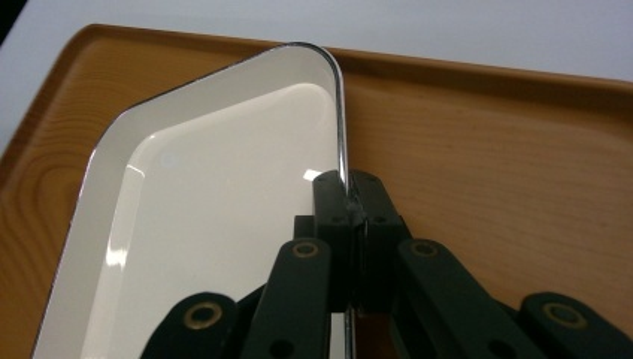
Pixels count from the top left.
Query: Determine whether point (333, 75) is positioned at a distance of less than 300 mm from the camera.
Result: Yes.
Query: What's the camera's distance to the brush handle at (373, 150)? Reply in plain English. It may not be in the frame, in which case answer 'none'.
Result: none
